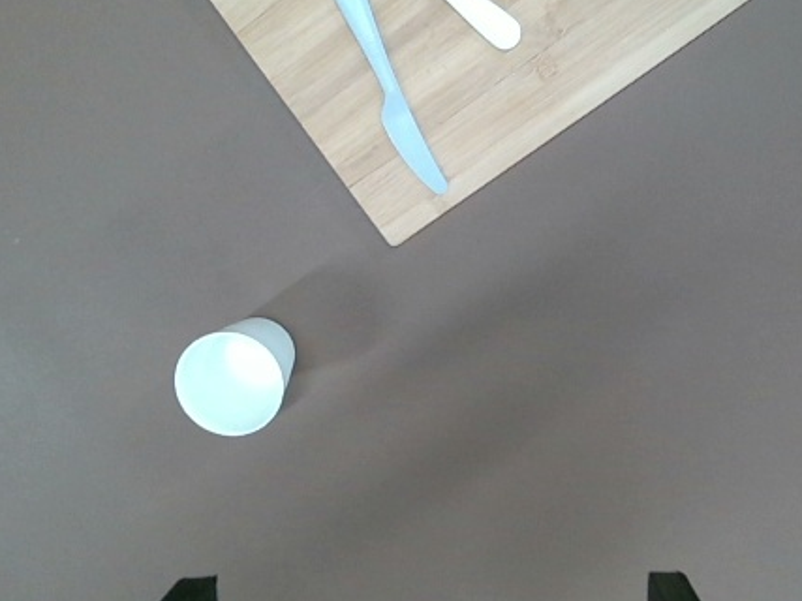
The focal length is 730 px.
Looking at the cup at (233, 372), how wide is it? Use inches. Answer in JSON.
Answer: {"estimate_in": 3.1}
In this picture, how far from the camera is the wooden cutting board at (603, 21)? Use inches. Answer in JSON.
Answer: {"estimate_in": 20.2}
